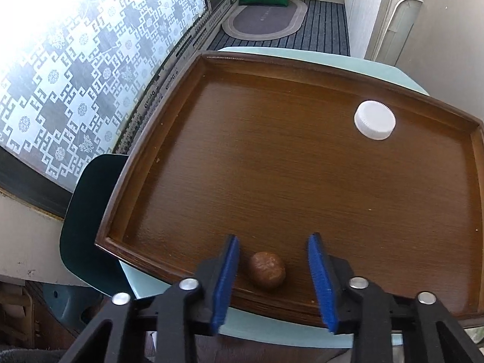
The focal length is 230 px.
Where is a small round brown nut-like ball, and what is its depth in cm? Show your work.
Pixel: (268, 269)
Edges: (248, 273), (285, 267)
Span in the image = sqrt((285 - 248)^2 + (273 - 267)^2) = 37 px
Real span: about 1.9 cm
Distance from the camera = focal length * real span / span in the image = 230 * 1.9 / 37 = 11.8 cm
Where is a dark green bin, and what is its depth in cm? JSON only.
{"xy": [88, 219], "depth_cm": 34.5}
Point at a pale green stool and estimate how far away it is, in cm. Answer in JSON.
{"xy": [396, 70], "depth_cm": 20.5}
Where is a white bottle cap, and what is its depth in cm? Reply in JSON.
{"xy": [375, 120], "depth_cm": 15.2}
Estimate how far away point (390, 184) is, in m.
0.14
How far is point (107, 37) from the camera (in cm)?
37.1
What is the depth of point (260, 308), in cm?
10.2
